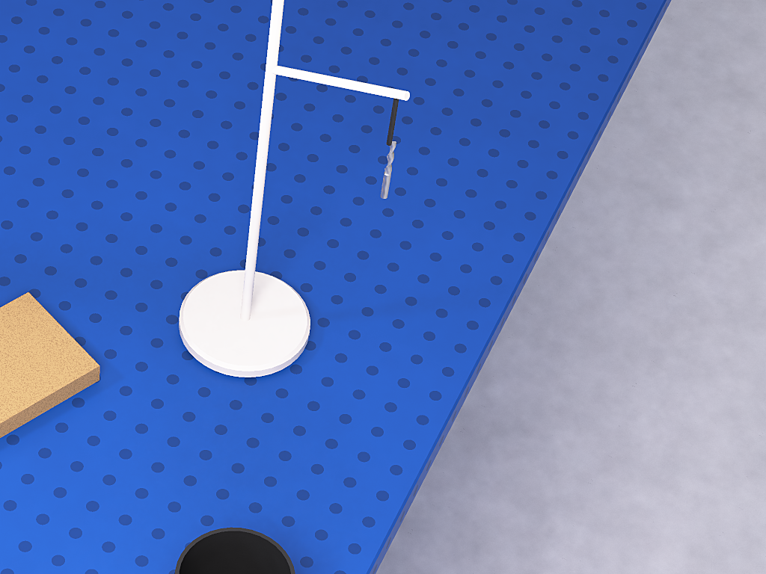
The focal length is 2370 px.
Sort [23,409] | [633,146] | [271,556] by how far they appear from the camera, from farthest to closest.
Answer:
1. [633,146]
2. [23,409]
3. [271,556]

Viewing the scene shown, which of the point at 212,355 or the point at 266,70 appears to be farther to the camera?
the point at 212,355

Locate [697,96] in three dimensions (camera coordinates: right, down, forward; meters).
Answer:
(0.411, -0.249, 3.094)

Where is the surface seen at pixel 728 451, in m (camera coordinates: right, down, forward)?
(0.396, 0.188, 2.717)

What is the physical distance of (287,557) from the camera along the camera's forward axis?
1690 millimetres

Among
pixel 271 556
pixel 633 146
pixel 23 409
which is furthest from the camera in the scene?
pixel 633 146

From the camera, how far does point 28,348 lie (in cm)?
188.3

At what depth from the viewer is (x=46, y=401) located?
186.0cm

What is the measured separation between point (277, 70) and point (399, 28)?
1.647 feet

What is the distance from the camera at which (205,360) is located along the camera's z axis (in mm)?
1909

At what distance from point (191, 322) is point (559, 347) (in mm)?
936

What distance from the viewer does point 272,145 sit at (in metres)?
2.087

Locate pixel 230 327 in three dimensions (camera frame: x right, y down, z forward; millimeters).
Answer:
(-124, 33, 1928)

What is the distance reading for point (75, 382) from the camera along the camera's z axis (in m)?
1.872

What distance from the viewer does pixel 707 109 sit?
3.081 meters

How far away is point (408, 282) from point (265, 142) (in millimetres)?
271

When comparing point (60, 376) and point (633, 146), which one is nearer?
point (60, 376)

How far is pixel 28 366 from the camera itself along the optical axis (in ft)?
6.140

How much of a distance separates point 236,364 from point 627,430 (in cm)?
91.3

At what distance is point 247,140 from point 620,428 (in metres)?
0.800

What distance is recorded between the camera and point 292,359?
1.921 metres

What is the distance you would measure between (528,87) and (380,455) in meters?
0.452
